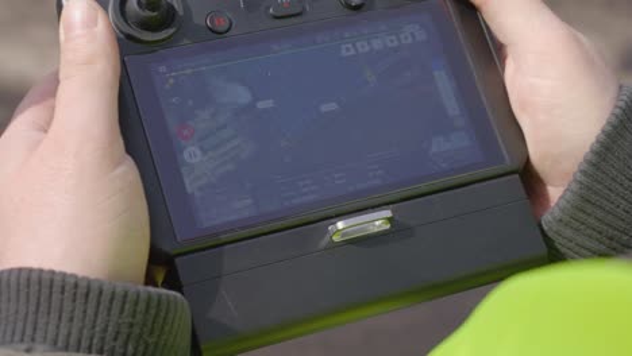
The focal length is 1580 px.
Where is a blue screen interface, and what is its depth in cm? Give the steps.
Location: (308, 117)
Edge pixels: (149, 131), (478, 115)
Span in pixels = √((478 − 149)² + (131 − 115)²) = 329 px
Physical span ≈ 15.8 cm
Depth = focal length × physical span ÷ span in pixels = 1580 × 15.8 ÷ 329 = 75.9 cm
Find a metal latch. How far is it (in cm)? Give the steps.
Location: (361, 225)
Edge pixels: (327, 235), (392, 217)
Span in pixels = √((392 − 327)² + (235 − 217)²) = 67 px
Physical span ≈ 3.2 cm
Depth = focal length × physical span ÷ span in pixels = 1580 × 3.2 ÷ 67 = 75.5 cm
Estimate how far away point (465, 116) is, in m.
0.78
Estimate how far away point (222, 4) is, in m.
0.77
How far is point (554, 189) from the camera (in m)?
0.81
